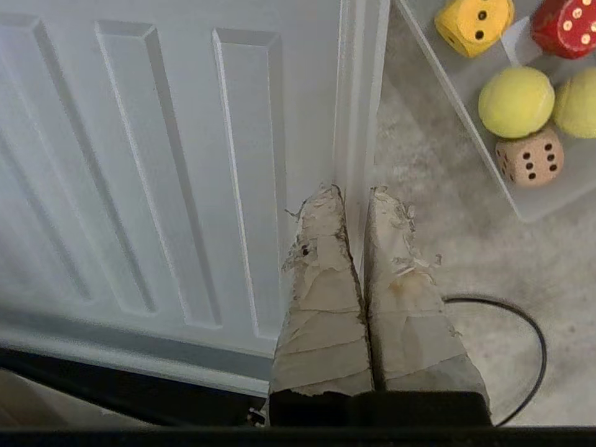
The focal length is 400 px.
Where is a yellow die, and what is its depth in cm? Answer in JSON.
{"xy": [473, 20], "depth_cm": 33.6}
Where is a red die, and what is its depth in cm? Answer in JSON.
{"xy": [572, 22], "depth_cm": 34.2}
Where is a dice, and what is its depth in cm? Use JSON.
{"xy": [531, 157], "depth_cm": 38.7}
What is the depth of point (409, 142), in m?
0.428
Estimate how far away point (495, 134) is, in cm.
41.7
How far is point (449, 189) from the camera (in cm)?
44.7
